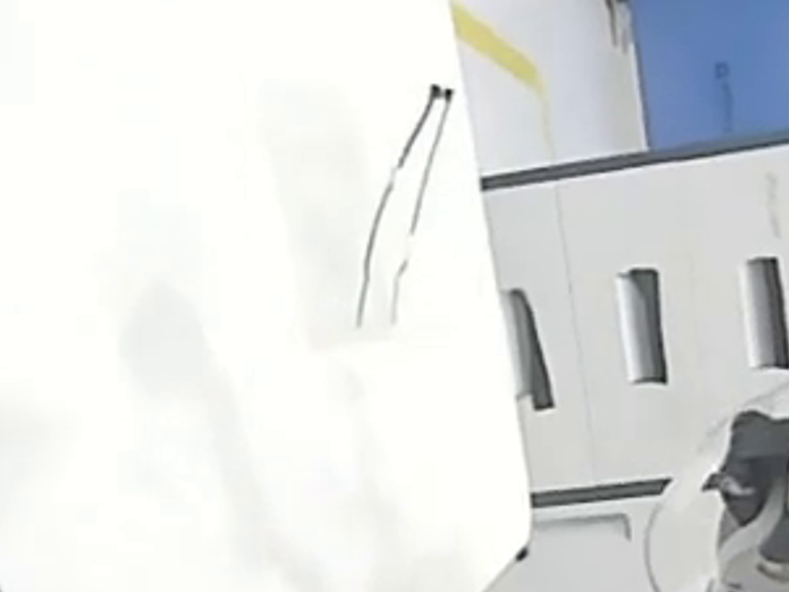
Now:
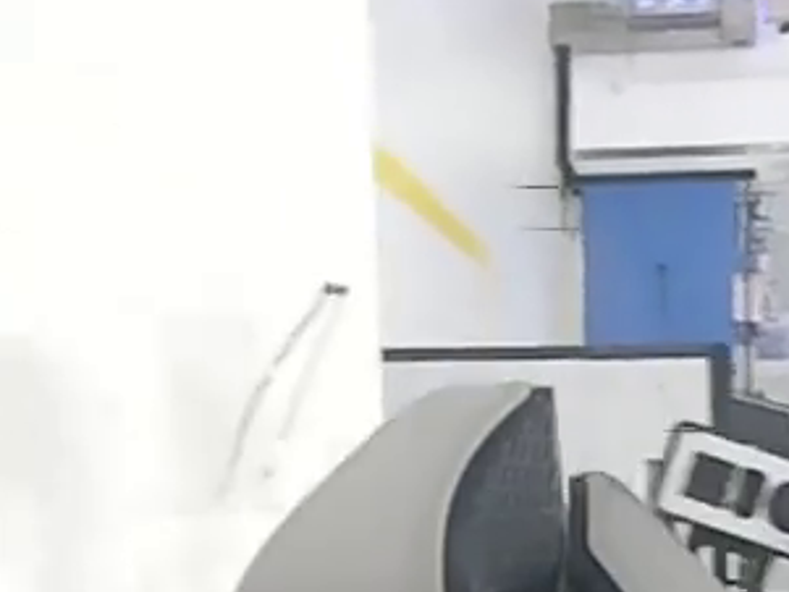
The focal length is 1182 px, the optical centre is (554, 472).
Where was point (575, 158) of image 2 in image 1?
out of view
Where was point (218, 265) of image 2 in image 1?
[313, 82]
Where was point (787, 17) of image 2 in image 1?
out of view
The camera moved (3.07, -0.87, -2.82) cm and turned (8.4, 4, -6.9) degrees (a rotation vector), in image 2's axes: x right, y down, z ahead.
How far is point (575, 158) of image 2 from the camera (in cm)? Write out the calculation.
In image 1: out of view, so can't triangulate
Depth by eye ~ 458.9 cm
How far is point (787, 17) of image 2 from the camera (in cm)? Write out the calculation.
In image 1: out of view, so can't triangulate
Depth by eye ~ 437.6 cm
